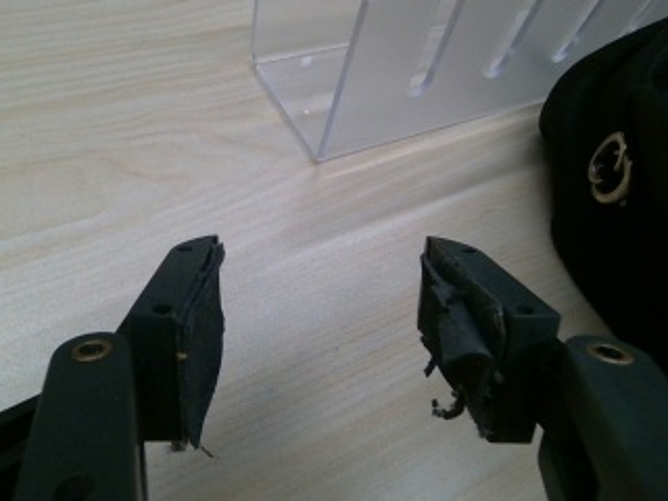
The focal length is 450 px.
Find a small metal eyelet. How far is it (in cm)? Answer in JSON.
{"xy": [610, 165], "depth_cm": 15.9}
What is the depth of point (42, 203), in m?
0.157
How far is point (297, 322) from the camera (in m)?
0.147
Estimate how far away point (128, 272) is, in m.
0.148
